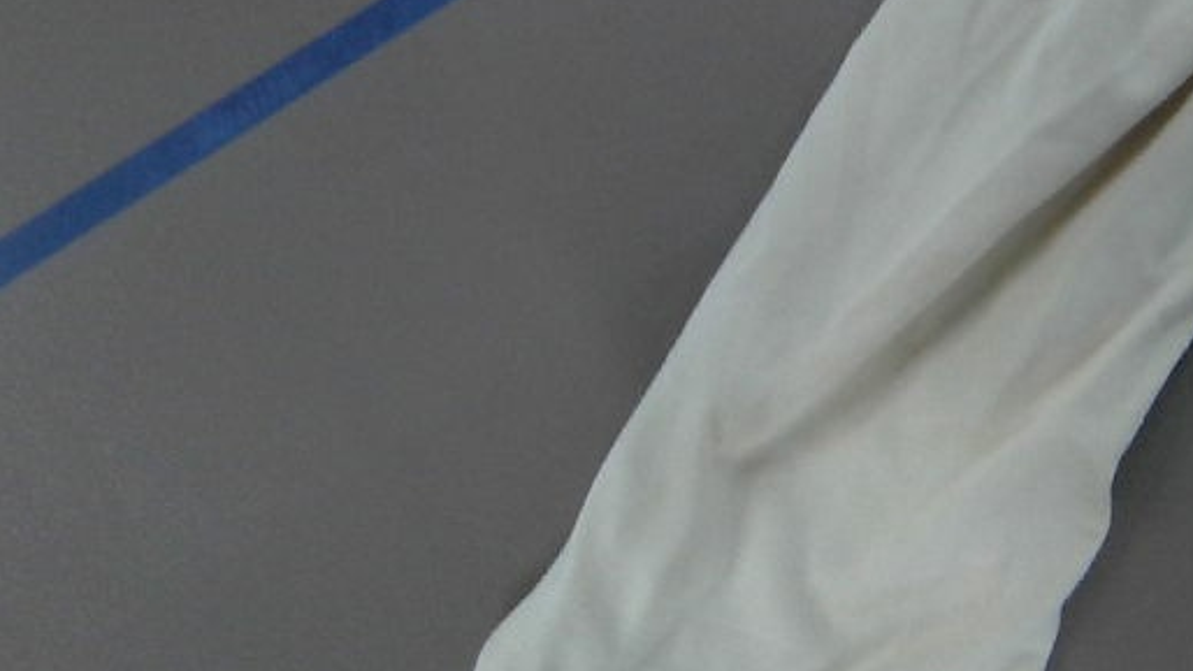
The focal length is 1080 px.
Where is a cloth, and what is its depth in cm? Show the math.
Location: (783, 637)
Edge pixels: (782, 165), (1168, 369)
Span in the image = √((1168 − 782)² + (369 − 165)²) = 437 px
True span ≈ 8.5 cm
Distance from the camera = focal length × true span / span in the image = 1080 × 8.5 / 437 = 21.0 cm
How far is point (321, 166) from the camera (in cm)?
23.0
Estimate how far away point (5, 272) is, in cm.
22.9
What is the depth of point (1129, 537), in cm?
20.9
